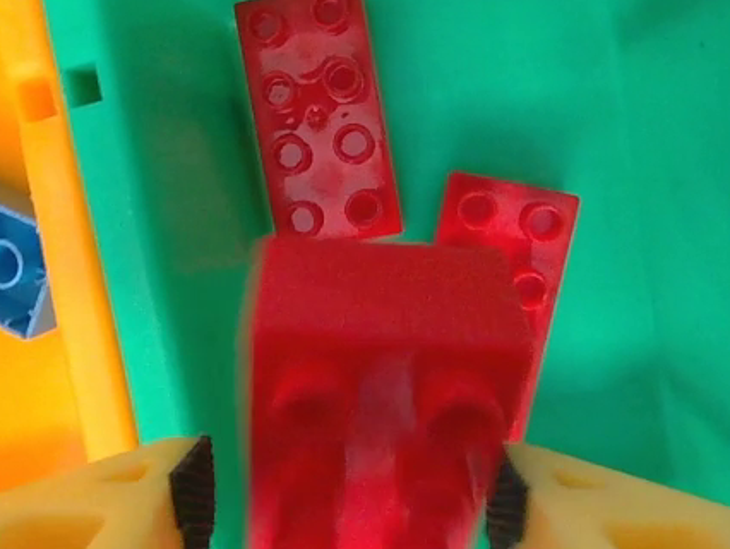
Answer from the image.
Q: Which one, up or down in the camera frame, makes the tool point straight at the green bin at [688, 26]?
A: Move the hand up.
